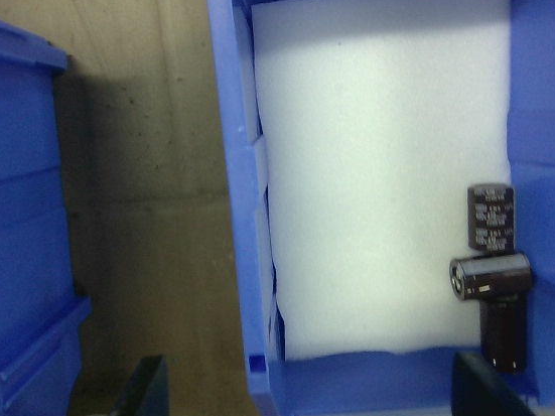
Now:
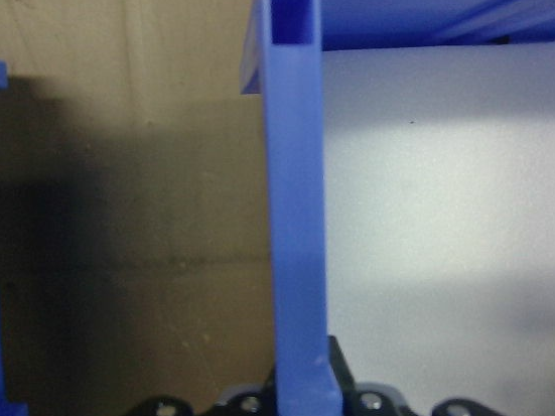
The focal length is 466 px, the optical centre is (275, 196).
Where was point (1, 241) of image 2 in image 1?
[66, 179]
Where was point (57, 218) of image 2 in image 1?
[109, 159]
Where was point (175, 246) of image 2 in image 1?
[203, 180]
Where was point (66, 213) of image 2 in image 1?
[116, 155]
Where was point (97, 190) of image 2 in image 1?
[139, 136]
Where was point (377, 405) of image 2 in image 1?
on the gripper
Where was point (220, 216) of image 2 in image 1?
hidden
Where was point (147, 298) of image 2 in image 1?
[182, 224]
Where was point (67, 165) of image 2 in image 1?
[116, 116]
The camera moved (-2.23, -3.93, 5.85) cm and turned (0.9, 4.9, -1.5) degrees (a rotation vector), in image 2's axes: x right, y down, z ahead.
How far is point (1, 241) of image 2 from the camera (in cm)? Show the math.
Same point in image 1: (66, 179)
Lens distortion: small
Corrected for the turn = (66, 179) rotated by (-0.9, -4.9, 1.5) degrees = (17, 180)
Shift in y = 180 - 241 = -61 px
Pixels from centre = 180 - 196 = -16 px
Depth = (focal length * move down - pixels from centre * move ahead) / shift = (466 * (-3.93) - (-16) * 5.85) / (-61) = (-1831.38 - (-93.6)) / (-61) = -1737.78 / (-61) = 28.5 cm
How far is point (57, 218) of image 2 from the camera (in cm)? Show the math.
Same point in image 1: (109, 159)
Lens distortion: small
Corrected for the turn = (109, 159) rotated by (-0.9, -4.9, 1.5) degrees = (64, 160)
Shift in y = 160 - 218 = -58 px
Pixels from centre = 160 - 196 = -36 px
Depth = (focal length * move down - pixels from centre * move ahead) / shift = (466 * (-3.93) - (-36) * 5.85) / (-58) = (-1831.38 - (-210.6)) / (-58) = -1620.78 / (-58) = 27.9 cm
